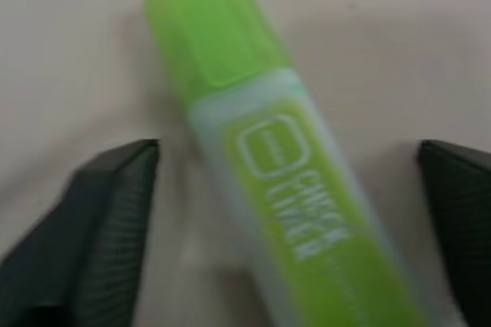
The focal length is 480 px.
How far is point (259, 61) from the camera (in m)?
0.092
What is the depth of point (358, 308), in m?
0.074
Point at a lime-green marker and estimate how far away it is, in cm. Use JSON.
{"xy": [291, 220], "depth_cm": 8.0}
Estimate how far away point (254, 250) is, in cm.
8.1
